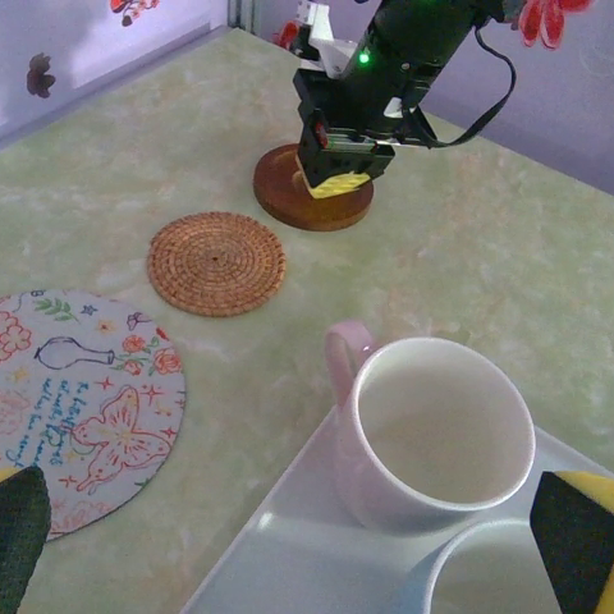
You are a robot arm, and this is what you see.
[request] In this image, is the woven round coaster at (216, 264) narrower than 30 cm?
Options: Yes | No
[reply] Yes
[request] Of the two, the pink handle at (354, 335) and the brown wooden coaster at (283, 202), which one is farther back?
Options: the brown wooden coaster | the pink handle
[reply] the brown wooden coaster
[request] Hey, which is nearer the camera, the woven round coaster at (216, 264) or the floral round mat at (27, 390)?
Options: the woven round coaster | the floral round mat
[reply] the floral round mat
